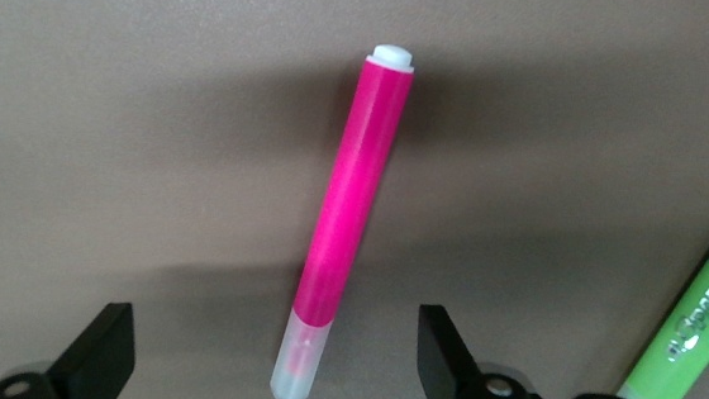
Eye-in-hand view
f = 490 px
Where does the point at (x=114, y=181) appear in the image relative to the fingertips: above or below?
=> Above.
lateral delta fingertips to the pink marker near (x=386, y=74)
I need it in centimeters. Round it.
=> Right 3 cm.
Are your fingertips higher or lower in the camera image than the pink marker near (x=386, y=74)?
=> Lower.
